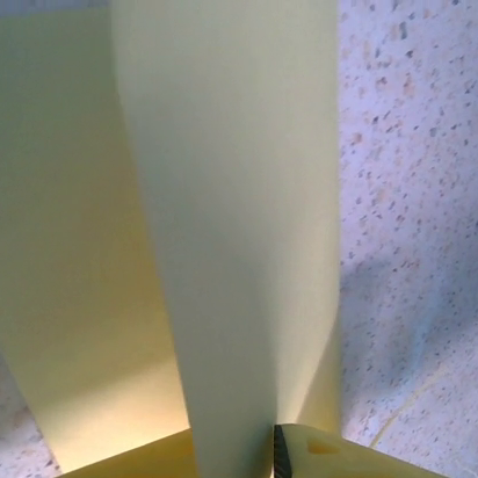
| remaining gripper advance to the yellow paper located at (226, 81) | 36 mm |
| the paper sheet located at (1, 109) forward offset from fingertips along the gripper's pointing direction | 6 mm |
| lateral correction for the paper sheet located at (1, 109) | left |
